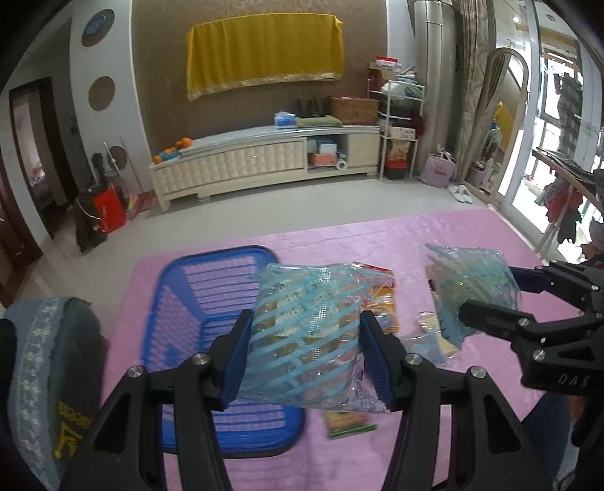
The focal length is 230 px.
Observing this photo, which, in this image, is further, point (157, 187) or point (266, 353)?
point (157, 187)

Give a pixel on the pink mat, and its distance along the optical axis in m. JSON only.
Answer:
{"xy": [453, 241], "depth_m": 0.493}

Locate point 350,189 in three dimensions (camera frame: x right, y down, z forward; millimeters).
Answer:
(322, -453, 1575)

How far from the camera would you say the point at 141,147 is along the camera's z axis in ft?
4.28

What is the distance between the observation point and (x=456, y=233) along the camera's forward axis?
0.52 meters

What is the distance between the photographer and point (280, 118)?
142.1cm

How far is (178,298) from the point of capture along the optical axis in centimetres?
29.6

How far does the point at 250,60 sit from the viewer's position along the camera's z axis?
1.14 m

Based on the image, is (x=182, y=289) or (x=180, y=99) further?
(x=180, y=99)

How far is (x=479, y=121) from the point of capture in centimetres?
132.0

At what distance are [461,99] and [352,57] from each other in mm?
955

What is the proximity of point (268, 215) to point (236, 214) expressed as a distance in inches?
8.40

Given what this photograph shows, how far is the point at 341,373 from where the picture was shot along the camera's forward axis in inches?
4.21

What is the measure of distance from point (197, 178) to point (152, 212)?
49.2cm

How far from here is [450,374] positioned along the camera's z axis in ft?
0.22

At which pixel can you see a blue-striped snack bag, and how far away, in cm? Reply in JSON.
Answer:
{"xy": [302, 332], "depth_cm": 11.9}

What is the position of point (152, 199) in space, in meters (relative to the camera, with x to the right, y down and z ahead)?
(-1.303, -0.462, 1.625)

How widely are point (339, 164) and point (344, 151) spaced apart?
0.11m

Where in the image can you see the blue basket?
[211, 286]
